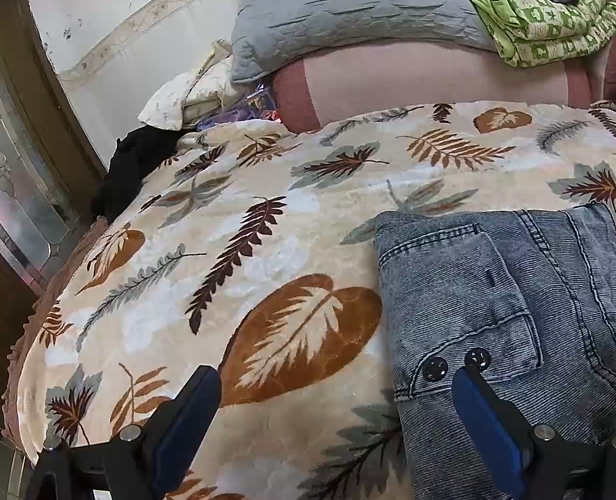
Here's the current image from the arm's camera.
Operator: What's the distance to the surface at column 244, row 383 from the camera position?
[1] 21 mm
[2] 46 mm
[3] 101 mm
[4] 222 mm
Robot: [4]
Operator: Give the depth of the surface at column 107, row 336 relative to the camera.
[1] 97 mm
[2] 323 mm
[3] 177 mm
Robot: [2]
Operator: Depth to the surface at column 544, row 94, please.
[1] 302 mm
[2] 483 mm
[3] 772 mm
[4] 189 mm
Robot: [2]
